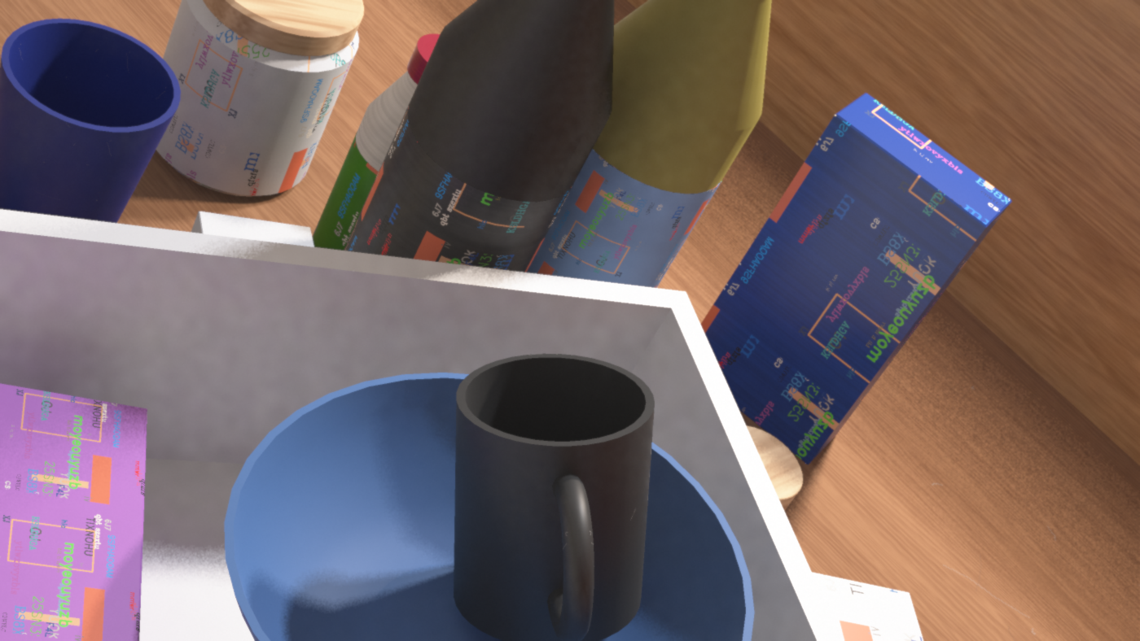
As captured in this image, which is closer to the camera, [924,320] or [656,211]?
[656,211]

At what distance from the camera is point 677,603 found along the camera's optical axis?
0.623 m

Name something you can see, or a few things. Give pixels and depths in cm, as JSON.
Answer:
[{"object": "mug", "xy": [550, 494], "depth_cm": 56.5}, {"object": "cup", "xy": [84, 90], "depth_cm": 77.7}]

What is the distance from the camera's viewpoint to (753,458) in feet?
2.252

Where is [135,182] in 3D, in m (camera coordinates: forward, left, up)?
(0.759, 0.192, 0.061)

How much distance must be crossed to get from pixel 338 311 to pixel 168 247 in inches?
3.04

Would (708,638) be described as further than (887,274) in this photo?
No

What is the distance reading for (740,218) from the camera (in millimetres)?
1041

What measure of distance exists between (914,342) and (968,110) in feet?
0.476

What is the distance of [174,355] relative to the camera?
0.674 m

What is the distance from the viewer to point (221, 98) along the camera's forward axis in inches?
32.20

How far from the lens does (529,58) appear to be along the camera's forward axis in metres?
0.660

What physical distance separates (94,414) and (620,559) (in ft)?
0.651

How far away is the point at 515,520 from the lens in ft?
1.876

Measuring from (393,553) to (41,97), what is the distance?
0.941ft

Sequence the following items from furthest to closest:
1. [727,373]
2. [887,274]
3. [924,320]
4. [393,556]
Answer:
[924,320] → [727,373] → [887,274] → [393,556]

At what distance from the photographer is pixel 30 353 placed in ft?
2.140

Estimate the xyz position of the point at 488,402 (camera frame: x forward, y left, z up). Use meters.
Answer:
(0.611, 0.029, -0.029)
